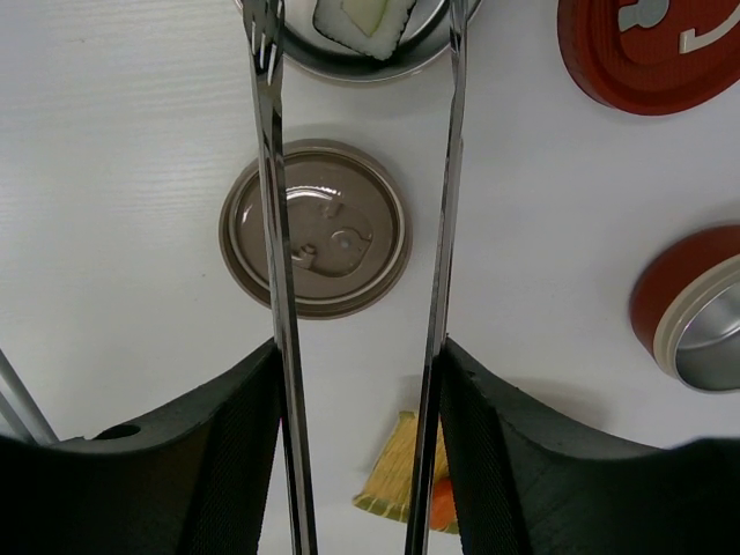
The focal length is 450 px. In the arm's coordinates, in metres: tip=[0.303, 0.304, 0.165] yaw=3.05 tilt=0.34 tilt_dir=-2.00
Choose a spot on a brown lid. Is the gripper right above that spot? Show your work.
Brown lid: at (350, 230)
Spot straight below the gripper: (334, 189)
Gap right in the image ≈ 0.010 m
Gap up in the image ≈ -0.028 m
Image right, in the arm's axes = (cos(yaw), sin(yaw)) = (cos(3.05), sin(3.05)) = (-0.996, 0.091)
Image up, in the arm's axes = (-sin(yaw), cos(yaw)) = (-0.091, -0.996)
Move = gap right × image right + gap up × image up = 0.010 × (-0.996, 0.091) + (-0.028) × (-0.091, -0.996) = (-0.007, 0.029) m
Target = tip + move = (0.303, 0.304) + (-0.007, 0.029) = (0.296, 0.333) m
Length of the move = √((-0.007)² + 0.029²) = 0.030 m
Lined up (within 0.02 m)? 0.030 ≥ 0.02, so no
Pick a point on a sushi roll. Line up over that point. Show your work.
Sushi roll: at (368, 26)
Spot straight below the gripper: (334, 189)
Gap right in the image ≈ 0.015 m
Gap up in the image ≈ 0.086 m
Image right, in the arm's axes = (cos(yaw), sin(yaw)) = (cos(3.05), sin(3.05)) = (-0.996, 0.091)
Image up, in the arm's axes = (-sin(yaw), cos(yaw)) = (-0.091, -0.996)
Move = gap right × image right + gap up × image up = 0.015 × (-0.996, 0.091) + 0.086 × (-0.091, -0.996) = (-0.023, -0.084) m
Target = tip + move = (0.303, 0.304) + (-0.023, -0.084) = (0.280, 0.220) m
Length of the move = √((-0.023)² + (-0.084)²) = 0.087 m
Lined up before the move (within 0.02 m)? 0.087 ≥ 0.02, so no
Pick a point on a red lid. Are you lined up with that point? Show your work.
Red lid: at (643, 57)
Spot straight below the gripper: (334, 189)
Gap right in the image ≈ 0.161 m
Gap up in the image ≈ 0.074 m
Image right, in the arm's axes = (cos(yaw), sin(yaw)) = (cos(3.05), sin(3.05)) = (-0.996, 0.091)
Image up, in the arm's axes = (-sin(yaw), cos(yaw)) = (-0.091, -0.996)
Move = gap right × image right + gap up × image up = 0.161 × (-0.996, 0.091) + 0.074 × (-0.091, -0.996) = (-0.167, -0.059) m
Target = tip + move = (0.303, 0.304) + (-0.167, -0.059) = (0.136, 0.245) m
Length of the move = √((-0.167)² + (-0.059)²) = 0.177 m
Lined up (within 0.02 m)? 0.177 ≥ 0.02, so no
